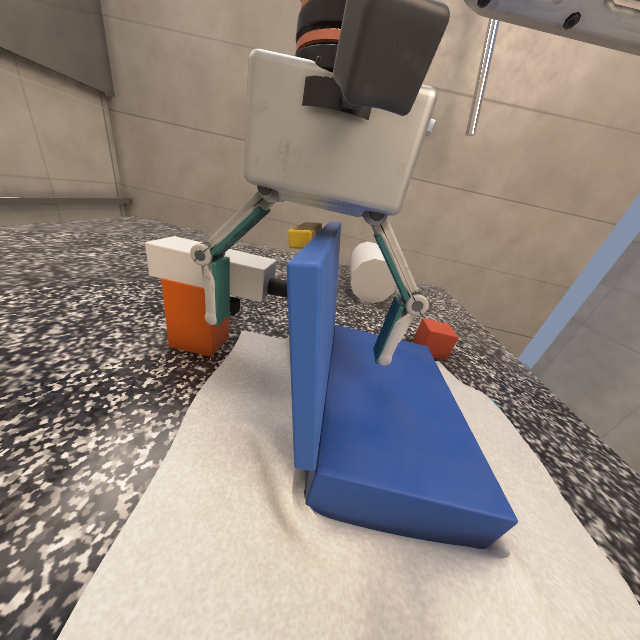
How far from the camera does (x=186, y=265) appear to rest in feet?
0.832

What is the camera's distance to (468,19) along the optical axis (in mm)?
828

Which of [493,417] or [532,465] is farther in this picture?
[493,417]

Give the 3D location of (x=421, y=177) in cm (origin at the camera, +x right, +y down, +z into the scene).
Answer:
(44.8, -62.9, 104.8)

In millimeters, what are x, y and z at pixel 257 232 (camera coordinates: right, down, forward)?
(-326, -456, 1238)

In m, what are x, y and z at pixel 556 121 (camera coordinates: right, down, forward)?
(0.914, -0.767, 0.917)

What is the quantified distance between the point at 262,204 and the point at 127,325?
29.0cm

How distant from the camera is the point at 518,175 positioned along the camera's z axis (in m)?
1.005

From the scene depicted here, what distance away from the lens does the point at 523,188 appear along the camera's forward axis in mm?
1023

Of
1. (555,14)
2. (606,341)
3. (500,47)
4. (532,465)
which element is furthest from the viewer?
(606,341)

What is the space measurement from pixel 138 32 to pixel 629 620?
179.2 cm

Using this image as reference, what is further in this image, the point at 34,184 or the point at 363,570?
the point at 34,184

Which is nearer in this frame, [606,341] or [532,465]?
[532,465]

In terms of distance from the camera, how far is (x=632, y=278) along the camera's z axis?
1.578 meters

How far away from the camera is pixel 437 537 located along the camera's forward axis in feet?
0.540

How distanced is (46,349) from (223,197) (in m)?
1.133

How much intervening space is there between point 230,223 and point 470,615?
0.278 m

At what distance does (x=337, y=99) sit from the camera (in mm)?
117

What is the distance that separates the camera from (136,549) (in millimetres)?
142

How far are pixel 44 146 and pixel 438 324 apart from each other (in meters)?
1.479

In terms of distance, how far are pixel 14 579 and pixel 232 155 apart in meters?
1.342

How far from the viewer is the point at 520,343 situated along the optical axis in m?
1.341

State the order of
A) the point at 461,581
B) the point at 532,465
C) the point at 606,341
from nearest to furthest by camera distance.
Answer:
the point at 461,581 < the point at 532,465 < the point at 606,341
